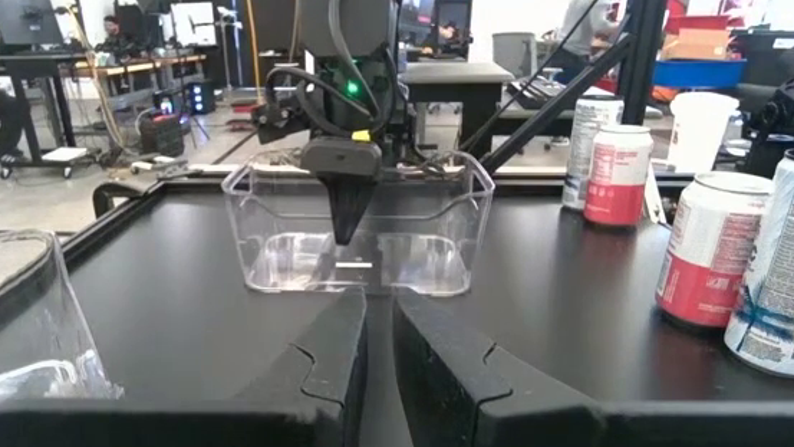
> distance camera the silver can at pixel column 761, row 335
Approximately 36.3 cm.
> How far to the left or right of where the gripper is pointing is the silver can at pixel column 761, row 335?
31.9 cm right.
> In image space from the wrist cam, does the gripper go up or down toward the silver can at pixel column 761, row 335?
Down.
